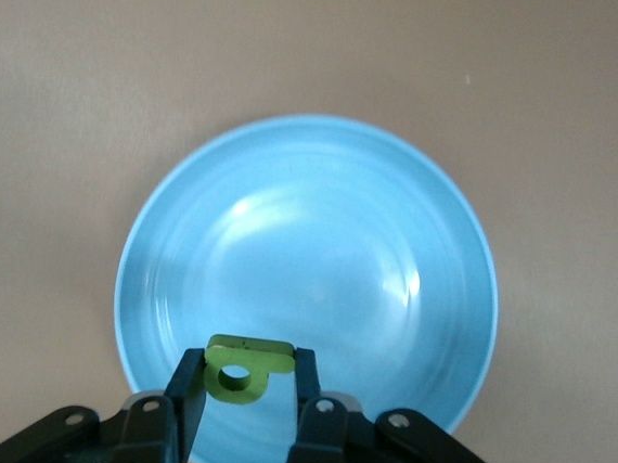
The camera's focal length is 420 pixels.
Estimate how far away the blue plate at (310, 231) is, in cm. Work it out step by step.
Real size ≈ 19.2 cm
Opposite edges: (127, 240), (496, 287)
Size in pixels = √((496 - 127)² + (287 - 240)²) = 372 px
Distance from the camera = focal length × real size / size in pixels = 420 × 19.2 / 372 = 21.7 cm
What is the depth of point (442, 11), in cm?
23.9
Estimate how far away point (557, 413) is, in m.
0.250
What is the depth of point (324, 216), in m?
0.236
